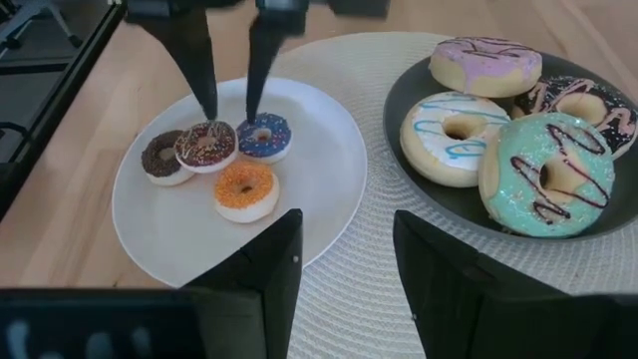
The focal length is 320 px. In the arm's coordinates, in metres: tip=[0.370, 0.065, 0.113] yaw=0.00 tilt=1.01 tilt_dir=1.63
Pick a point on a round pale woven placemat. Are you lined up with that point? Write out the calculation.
Round pale woven placemat: at (379, 289)
Going straight down, the gripper lands at: (352, 316)
Error right in the picture ≈ 0.018 m
Error up in the picture ≈ 0.016 m
Picture right, in the arm's axes = (cos(yaw), sin(yaw)) = (cos(0.00), sin(0.00)) = (1.000, 0.000)
Picture up, in the arm's axes = (-sin(yaw), cos(yaw)) = (0.000, 1.000)
Move = error right · picture right + error up · picture up = 0.018 · (1.000, 0.000) + 0.016 · (0.000, 1.000) = (0.018, 0.016) m
New position = tip + move = (0.370, 0.065) + (0.018, 0.016) = (0.388, 0.081) m
Length of the move = √(0.018² + 0.016²) = 0.024 m
Lined up (within 0.02 m)? 0.024 ≥ 0.02, so no
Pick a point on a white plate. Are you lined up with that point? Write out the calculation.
White plate: at (329, 189)
Going straight down, the gripper lands at: (352, 316)
Error right in the picture ≈ -0.012 m
Error up in the picture ≈ 0.088 m
Picture right, in the arm's axes = (cos(yaw), sin(yaw)) = (cos(0.00), sin(0.00)) = (1.000, 0.000)
Picture up, in the arm's axes = (-sin(yaw), cos(yaw)) = (0.000, 1.000)
Move = error right · picture right + error up · picture up = -0.012 · (1.000, 0.000) + 0.088 · (0.000, 1.000) = (-0.012, 0.088) m
New position = tip + move = (0.370, 0.065) + (-0.012, 0.088) = (0.358, 0.153) m
Length of the move = √((-0.012)² + 0.088²) = 0.089 m
Lined up (within 0.02 m)? 0.089 ≥ 0.02, so no
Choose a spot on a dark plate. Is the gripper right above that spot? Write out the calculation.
Dark plate: at (399, 100)
Going straight down, the gripper lands at: (352, 316)
Error right in the picture ≈ 0.049 m
Error up in the picture ≈ 0.166 m
Picture right, in the arm's axes = (cos(yaw), sin(yaw)) = (cos(0.00), sin(0.00)) = (1.000, 0.000)
Picture up, in the arm's axes = (-sin(yaw), cos(yaw)) = (0.000, 1.000)
Move = error right · picture right + error up · picture up = 0.049 · (1.000, 0.000) + 0.166 · (0.000, 1.000) = (0.049, 0.166) m
New position = tip + move = (0.370, 0.065) + (0.049, 0.166) = (0.419, 0.231) m
Length of the move = √(0.049² + 0.166²) = 0.173 m
Lined up (within 0.02 m)? 0.173 ≥ 0.02, so no
